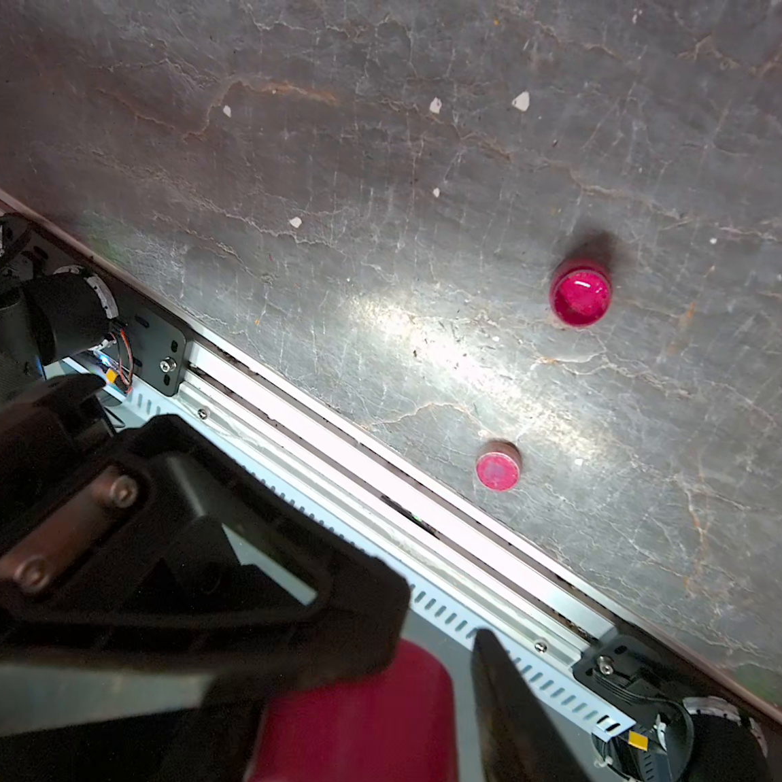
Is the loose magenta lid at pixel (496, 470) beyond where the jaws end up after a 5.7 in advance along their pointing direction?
Yes.
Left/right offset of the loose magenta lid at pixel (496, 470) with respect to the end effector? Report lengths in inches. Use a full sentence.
The lateral shift required before the jaws line up with the loose magenta lid at pixel (496, 470) is 3.4 in to the right.
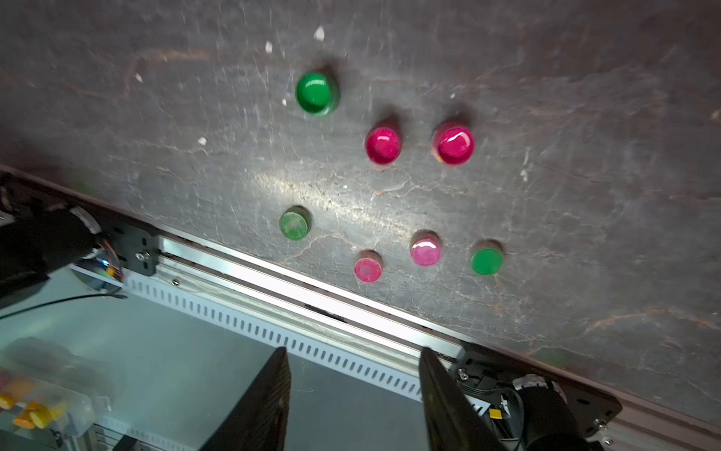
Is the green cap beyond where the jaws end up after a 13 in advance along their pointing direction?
No.
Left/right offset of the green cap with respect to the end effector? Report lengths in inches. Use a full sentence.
The lateral shift required before the jaws line up with the green cap is 2.7 in to the left.
